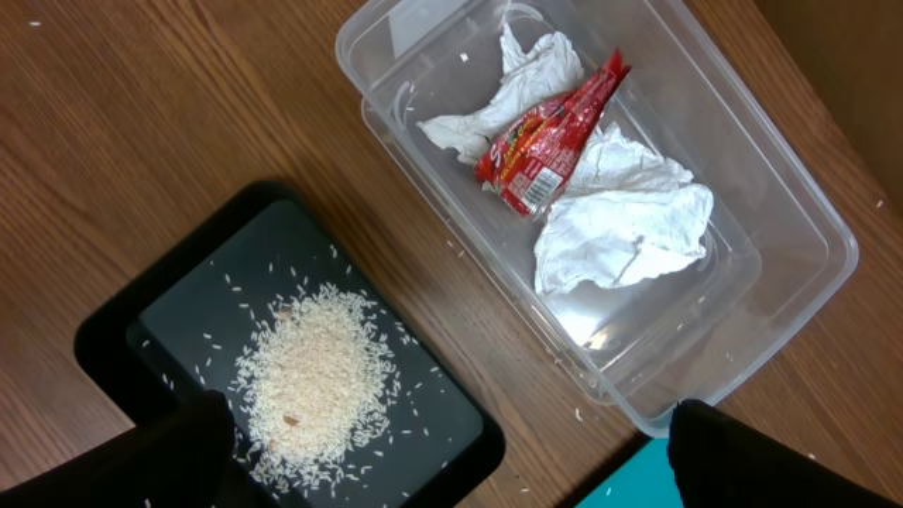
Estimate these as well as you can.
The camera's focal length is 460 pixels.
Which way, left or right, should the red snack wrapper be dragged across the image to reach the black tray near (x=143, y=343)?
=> Left.
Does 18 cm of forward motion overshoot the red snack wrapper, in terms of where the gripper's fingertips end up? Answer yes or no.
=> No.
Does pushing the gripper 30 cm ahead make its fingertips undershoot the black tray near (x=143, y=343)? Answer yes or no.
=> No.
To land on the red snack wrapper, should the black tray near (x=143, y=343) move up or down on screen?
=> Up.
